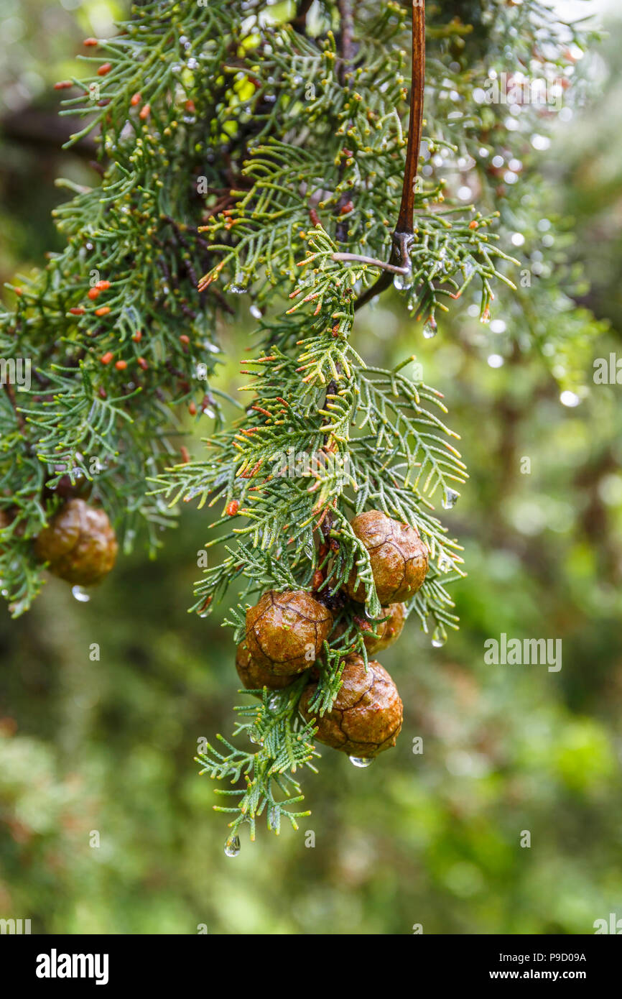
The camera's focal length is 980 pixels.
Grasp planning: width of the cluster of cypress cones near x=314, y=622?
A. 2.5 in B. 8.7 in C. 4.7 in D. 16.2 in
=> A
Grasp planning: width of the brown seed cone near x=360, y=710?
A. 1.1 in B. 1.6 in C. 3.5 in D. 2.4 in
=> A
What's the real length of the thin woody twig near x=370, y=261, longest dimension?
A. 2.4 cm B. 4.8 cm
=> A
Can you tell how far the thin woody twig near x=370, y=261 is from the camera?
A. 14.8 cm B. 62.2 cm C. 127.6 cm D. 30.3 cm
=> D
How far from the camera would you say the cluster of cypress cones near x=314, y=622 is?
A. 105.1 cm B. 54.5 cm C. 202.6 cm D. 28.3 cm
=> D
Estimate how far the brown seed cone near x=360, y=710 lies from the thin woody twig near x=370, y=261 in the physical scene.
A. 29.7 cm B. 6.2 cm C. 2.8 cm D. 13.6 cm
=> D
